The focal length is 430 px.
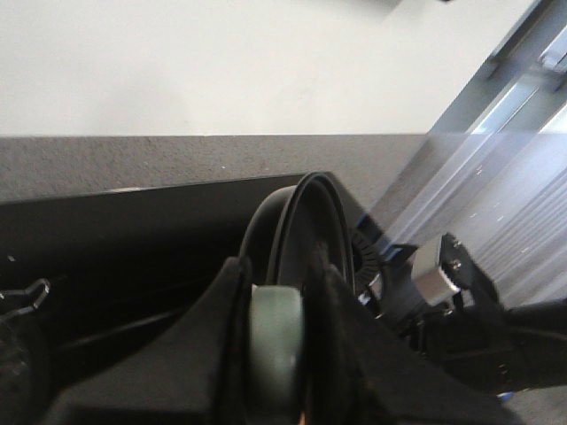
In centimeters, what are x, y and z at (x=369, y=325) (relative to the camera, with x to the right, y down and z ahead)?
(1.7, 2.7, 8.7)

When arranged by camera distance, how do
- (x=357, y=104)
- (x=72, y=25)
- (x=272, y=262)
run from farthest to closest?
1. (x=357, y=104)
2. (x=72, y=25)
3. (x=272, y=262)

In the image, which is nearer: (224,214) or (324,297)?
(324,297)

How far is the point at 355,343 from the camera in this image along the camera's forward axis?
7.7cm

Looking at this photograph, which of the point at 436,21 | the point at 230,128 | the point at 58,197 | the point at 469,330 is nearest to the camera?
the point at 469,330

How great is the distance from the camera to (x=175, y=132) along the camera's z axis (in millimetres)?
635

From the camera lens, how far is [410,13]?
2.295ft

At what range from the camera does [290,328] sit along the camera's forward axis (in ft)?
0.316

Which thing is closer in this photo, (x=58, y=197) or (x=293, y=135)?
(x=58, y=197)

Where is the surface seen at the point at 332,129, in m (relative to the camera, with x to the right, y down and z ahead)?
(0.095, -0.124, 0.853)

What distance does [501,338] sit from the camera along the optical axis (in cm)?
30.4

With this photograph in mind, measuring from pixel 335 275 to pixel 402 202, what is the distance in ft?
2.405

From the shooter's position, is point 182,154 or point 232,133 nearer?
point 182,154

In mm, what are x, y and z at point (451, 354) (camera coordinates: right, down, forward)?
(120, 117, 316)

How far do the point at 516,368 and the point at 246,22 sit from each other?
465mm

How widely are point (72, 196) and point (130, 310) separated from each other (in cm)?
15.7

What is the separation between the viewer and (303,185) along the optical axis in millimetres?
197

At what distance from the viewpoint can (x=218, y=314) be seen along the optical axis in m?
0.087

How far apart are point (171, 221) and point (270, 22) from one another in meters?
0.286

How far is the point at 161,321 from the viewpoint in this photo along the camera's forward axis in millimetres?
411

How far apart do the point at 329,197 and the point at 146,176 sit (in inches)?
14.42

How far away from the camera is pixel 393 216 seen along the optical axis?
0.764 meters

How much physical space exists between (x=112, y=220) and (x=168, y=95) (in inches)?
7.46
